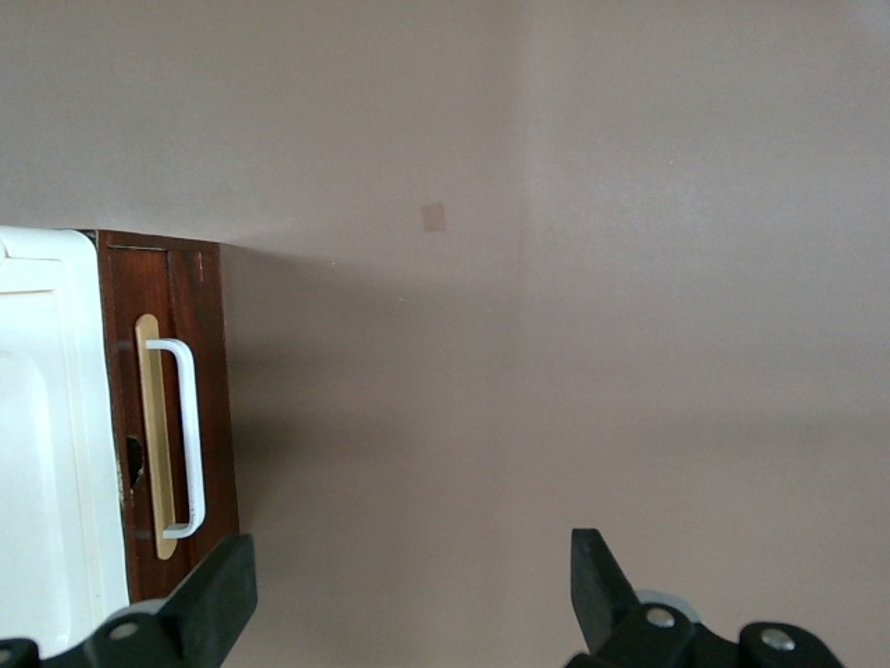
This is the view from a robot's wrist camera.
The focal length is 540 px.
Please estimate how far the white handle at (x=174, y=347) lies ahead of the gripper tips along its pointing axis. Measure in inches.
10.7 in

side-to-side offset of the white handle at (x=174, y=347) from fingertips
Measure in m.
0.207 m left

